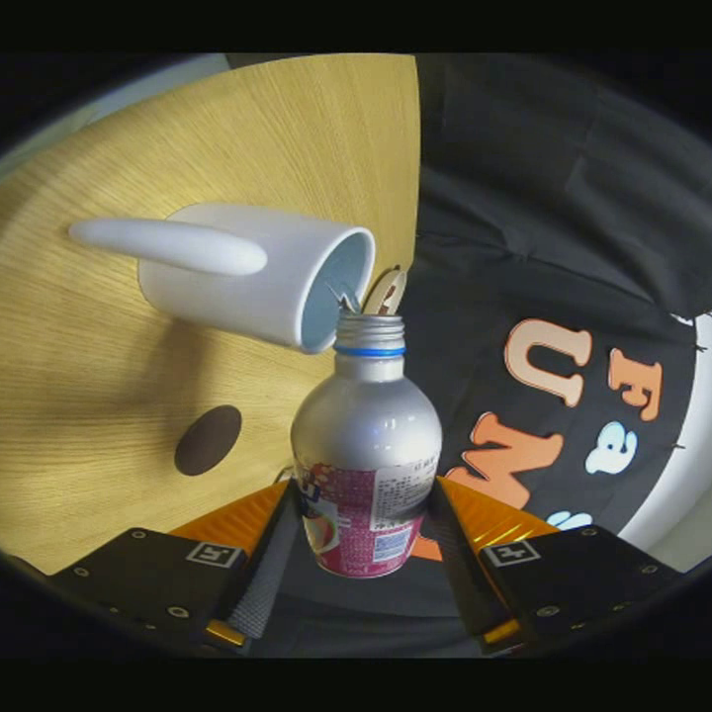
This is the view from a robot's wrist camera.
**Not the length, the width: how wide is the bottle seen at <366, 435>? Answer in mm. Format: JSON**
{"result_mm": 58}

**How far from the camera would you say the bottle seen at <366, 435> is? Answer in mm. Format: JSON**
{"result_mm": 105}

